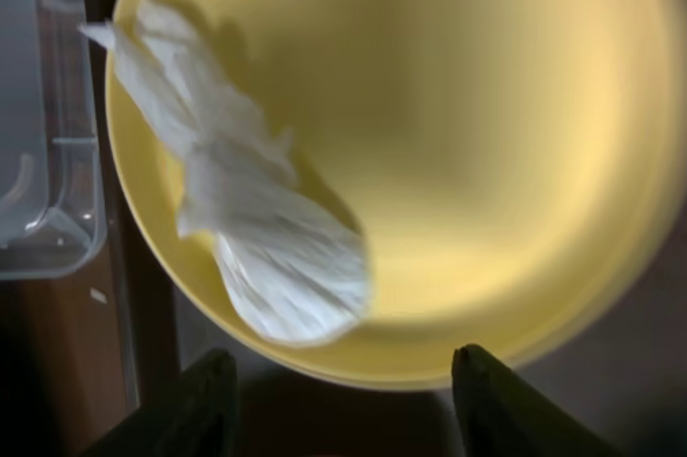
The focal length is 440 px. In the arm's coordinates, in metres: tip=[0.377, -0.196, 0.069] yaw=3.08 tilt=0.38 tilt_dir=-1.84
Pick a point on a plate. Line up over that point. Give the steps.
Plate: at (480, 90)
Going straight down, the gripper lands at: (324, 301)
Offset right in the image ~ 0.056 m
Offset up in the image ~ 0.073 m
Image right, in the arm's axes = (cos(yaw), sin(yaw)) = (cos(3.08), sin(3.08)) = (-0.998, 0.062)
Image up, in the arm's axes = (-sin(yaw), cos(yaw)) = (-0.062, -0.998)
Move = offset right * image right + offset up * image up = 0.056 * (-0.998, 0.062) + 0.073 * (-0.062, -0.998) = (-0.060, -0.069) m
Target = tip + move = (0.377, -0.196) + (-0.060, -0.069) = (0.317, -0.265) m
Length of the move = sqrt((-0.060)**2 + (-0.069)**2) = 0.091 m
Already lined up (within 0.02 m)? 0.091 >= 0.02, so no
